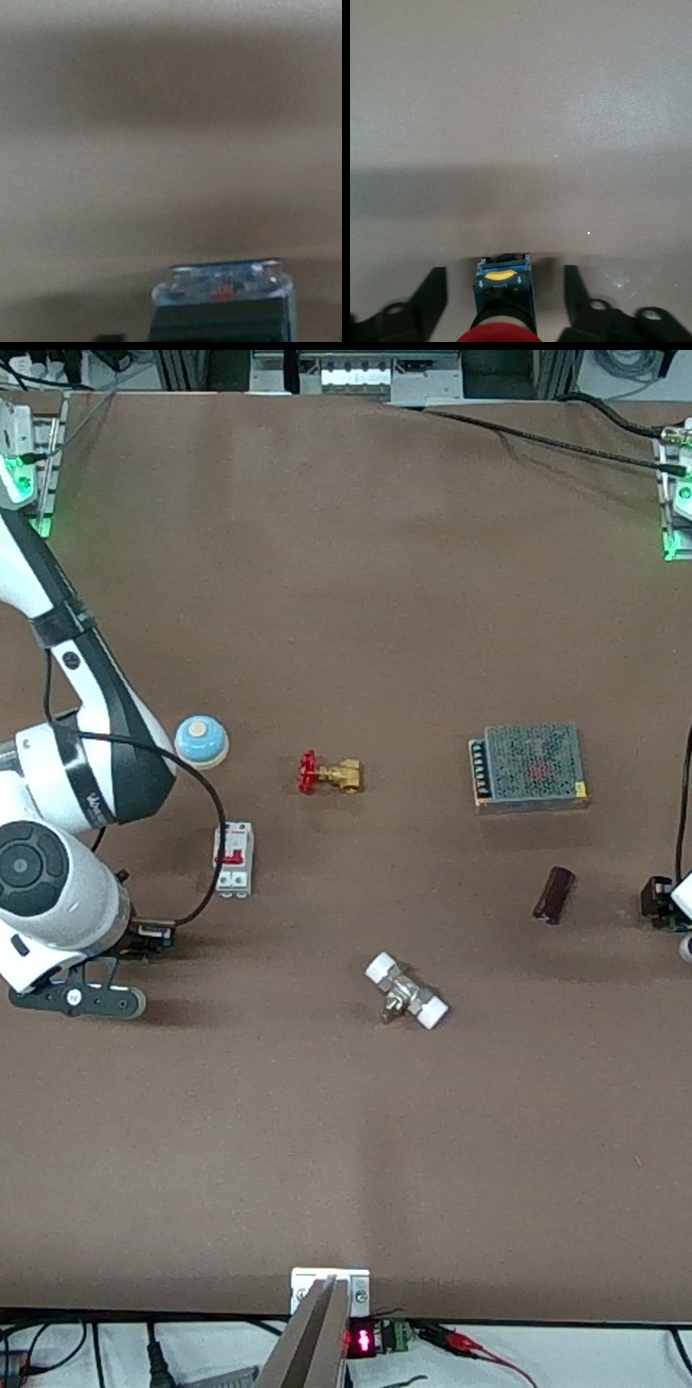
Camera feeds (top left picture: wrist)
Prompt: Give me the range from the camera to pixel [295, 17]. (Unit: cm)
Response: 16.1 cm

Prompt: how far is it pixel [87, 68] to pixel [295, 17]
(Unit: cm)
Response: 5.7 cm

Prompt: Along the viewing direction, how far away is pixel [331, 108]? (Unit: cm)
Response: 16.6 cm

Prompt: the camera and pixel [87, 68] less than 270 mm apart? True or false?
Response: true

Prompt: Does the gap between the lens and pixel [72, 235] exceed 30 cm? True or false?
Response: false

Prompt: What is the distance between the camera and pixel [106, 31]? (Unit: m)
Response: 0.169 m

